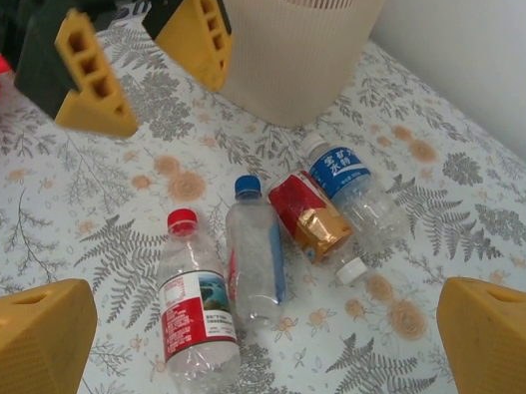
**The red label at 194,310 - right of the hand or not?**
nope

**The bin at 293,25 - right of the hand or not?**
yep

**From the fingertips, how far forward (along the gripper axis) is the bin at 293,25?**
About 38.2 centimeters along the axis.

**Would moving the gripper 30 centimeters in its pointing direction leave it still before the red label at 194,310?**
nope

